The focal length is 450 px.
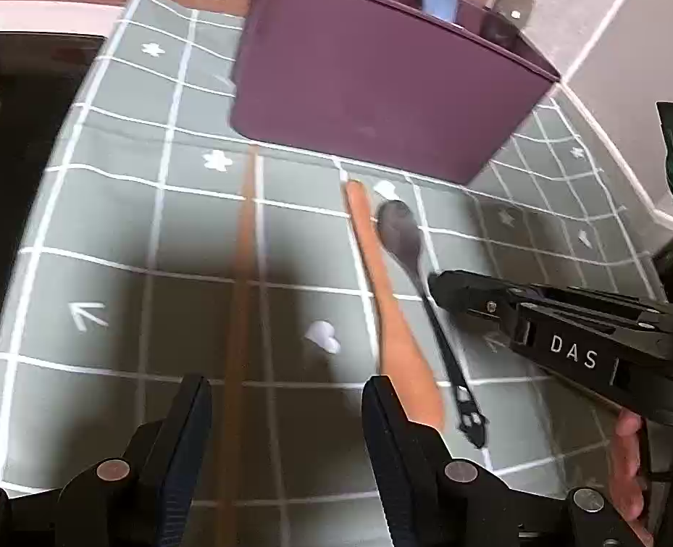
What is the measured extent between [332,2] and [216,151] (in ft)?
0.33

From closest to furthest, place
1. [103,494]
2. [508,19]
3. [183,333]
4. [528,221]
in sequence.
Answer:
1. [103,494]
2. [183,333]
3. [508,19]
4. [528,221]

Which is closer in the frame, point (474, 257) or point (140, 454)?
point (140, 454)

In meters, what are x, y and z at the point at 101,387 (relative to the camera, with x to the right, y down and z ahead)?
(-0.083, 0.041, 0.140)

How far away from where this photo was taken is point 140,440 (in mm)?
82

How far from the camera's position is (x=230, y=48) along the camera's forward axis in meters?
0.30

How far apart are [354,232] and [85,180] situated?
0.14m

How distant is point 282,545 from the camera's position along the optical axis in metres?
0.13

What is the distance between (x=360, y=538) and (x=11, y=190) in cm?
21.0

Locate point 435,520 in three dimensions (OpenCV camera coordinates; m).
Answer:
(0.019, 0.045, 0.071)

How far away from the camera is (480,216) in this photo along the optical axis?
0.29 metres

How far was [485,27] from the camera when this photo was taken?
10.67 inches

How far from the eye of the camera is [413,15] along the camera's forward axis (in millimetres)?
190

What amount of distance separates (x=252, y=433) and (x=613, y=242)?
13.91 inches

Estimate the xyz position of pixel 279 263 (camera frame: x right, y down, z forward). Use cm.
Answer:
(-2.6, -0.5, 20.4)

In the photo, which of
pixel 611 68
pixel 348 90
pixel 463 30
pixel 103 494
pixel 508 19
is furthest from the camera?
pixel 611 68

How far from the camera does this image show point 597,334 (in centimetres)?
12.2

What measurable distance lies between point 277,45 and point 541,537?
21.9 cm

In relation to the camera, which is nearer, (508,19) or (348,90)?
(348,90)

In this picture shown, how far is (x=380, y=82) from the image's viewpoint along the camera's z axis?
0.735 ft

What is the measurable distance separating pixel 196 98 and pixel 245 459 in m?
0.21

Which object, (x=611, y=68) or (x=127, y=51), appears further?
(x=611, y=68)

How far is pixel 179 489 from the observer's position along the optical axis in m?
0.08
